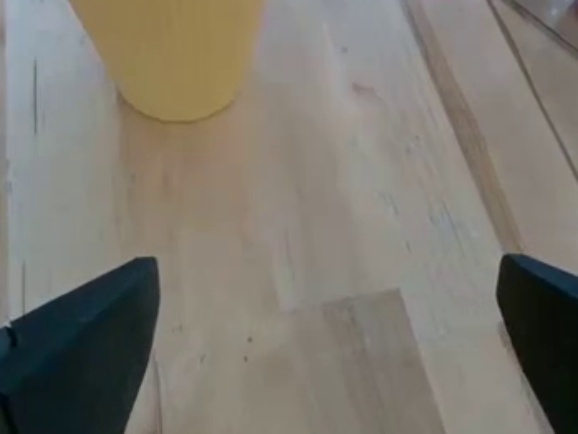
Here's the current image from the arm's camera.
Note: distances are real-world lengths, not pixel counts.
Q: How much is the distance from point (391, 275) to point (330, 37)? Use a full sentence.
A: The estimated distance from point (330, 37) to point (391, 275) is 0.113 m.
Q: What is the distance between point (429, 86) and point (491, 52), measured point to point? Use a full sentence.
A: Going straight from point (429, 86) to point (491, 52) covers 0.038 m.
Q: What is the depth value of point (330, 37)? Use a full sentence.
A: From where the picture was taken, point (330, 37) is about 0.241 m away.
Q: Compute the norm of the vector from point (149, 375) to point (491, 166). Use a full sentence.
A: The segment joining point (149, 375) and point (491, 166) has a length of 0.153 m.
